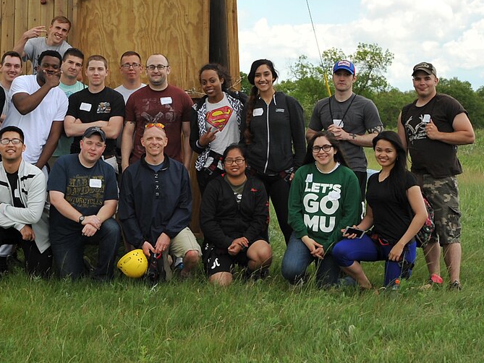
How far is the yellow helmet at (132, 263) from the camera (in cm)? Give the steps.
Edge pixels: (117, 263), (148, 263)
True span ≈ 24.0 cm
Apparent span = 148 - 117 = 31 px
Focal length ≈ 630 px
Distance = focal length * true span / apparent span = 630 * 24.0 / 31 = 487.7 cm
